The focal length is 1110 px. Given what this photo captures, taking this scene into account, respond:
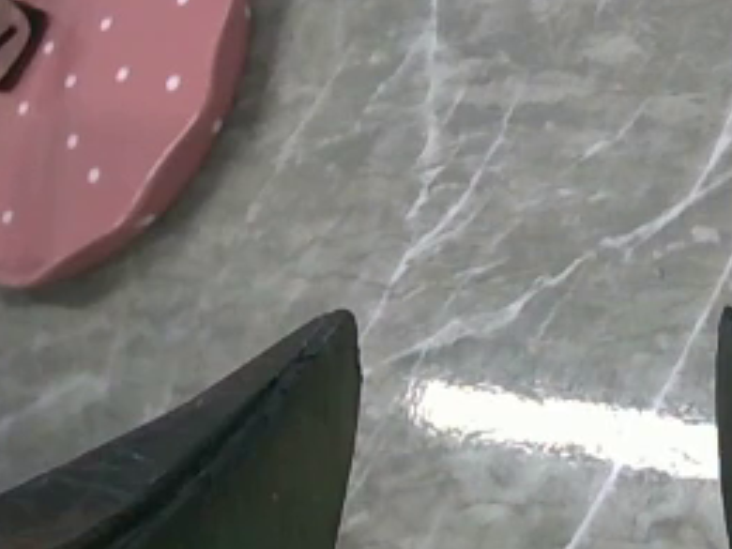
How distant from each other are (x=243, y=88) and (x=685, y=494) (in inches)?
9.77

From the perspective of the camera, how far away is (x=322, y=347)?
0.437ft

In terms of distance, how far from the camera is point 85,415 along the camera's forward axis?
454 mm

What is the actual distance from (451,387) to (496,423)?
0.83 inches

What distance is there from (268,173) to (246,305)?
5.2cm

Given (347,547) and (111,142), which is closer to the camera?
(347,547)

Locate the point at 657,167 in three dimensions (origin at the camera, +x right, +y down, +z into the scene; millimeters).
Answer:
(90, -33, 333)

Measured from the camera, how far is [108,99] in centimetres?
48.9

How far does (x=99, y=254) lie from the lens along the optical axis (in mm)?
455

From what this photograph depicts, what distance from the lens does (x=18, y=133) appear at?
52.0cm

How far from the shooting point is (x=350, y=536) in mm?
363

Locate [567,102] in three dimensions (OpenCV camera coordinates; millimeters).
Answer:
(67, -57, 360)

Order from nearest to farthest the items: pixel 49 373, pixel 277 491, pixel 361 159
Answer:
pixel 277 491
pixel 361 159
pixel 49 373

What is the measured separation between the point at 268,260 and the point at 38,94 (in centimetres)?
16.6

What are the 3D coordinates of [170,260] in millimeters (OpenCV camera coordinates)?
(-74, -6, 452)

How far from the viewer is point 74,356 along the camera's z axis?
1.535 ft

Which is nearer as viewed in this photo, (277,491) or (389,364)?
(277,491)

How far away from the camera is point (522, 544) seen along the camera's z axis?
325 mm

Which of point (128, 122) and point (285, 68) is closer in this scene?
point (285, 68)

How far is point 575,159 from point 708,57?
0.053 metres

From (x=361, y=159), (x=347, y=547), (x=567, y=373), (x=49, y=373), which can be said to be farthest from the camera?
(x=49, y=373)

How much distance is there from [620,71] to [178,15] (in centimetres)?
21.0

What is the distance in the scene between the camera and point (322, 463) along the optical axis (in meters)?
0.132
